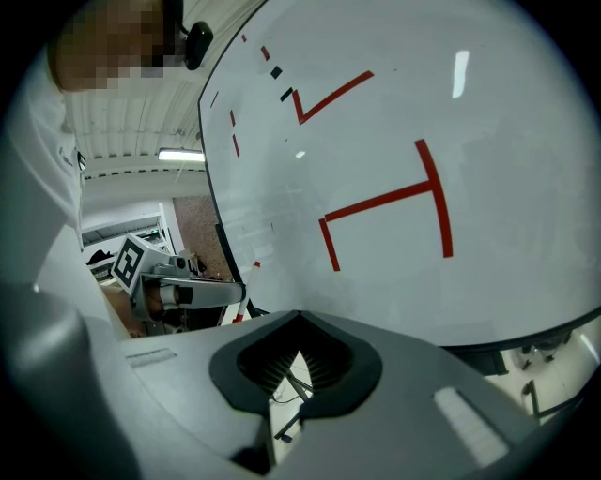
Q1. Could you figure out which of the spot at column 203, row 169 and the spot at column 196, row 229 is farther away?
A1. Comparing the spot at column 196, row 229 and the spot at column 203, row 169, the more distant object is the spot at column 196, row 229.

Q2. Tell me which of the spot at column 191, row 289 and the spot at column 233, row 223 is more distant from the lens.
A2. Looking at the spot at column 191, row 289 and the spot at column 233, row 223, the one further back is the spot at column 233, row 223.

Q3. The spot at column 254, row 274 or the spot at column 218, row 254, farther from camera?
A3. Comparing the spot at column 254, row 274 with the spot at column 218, row 254, the object at greater depth is the spot at column 218, row 254.

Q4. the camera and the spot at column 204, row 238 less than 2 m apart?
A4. No

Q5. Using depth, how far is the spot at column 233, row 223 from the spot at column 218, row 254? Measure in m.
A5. The actual distance between the spot at column 233, row 223 and the spot at column 218, row 254 is close to 4.50 m.

